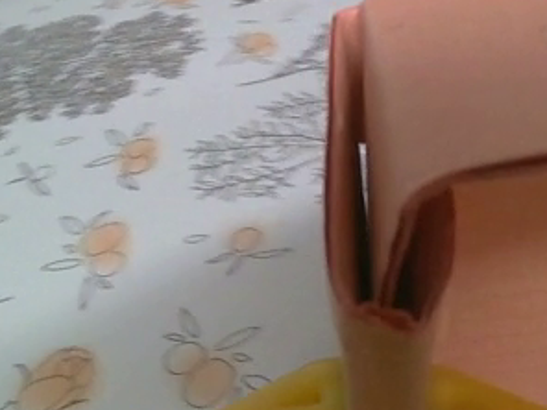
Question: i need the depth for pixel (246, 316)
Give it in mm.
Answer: around 186 mm

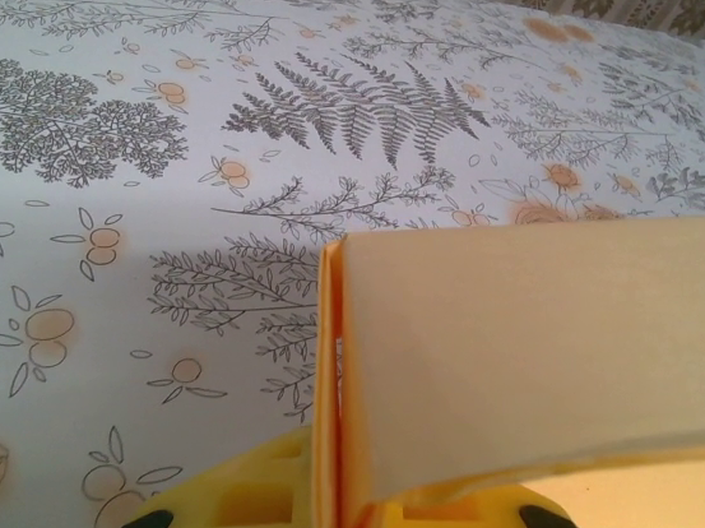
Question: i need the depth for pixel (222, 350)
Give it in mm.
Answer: around 156 mm

